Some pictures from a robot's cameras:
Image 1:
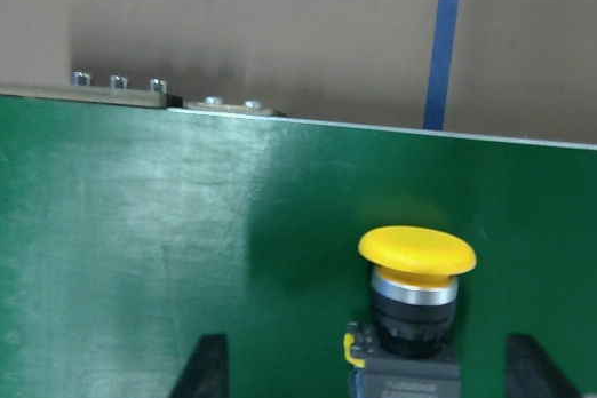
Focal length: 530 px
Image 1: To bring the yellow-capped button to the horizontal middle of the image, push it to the left.
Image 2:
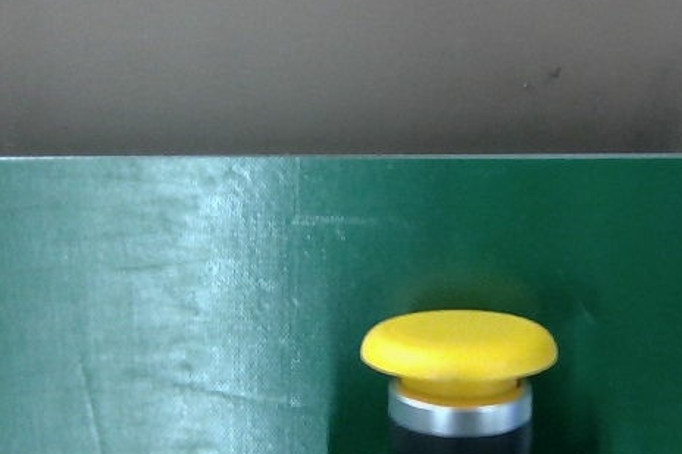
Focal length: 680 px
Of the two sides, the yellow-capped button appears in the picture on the right.
